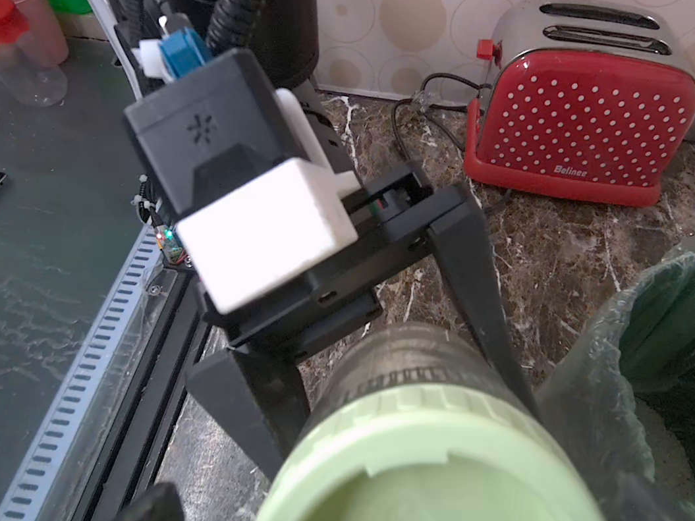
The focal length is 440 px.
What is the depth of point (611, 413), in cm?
24.0
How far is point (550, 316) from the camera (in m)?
0.544
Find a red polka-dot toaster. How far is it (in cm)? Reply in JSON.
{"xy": [580, 124], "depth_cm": 54.5}
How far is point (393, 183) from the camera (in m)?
0.171
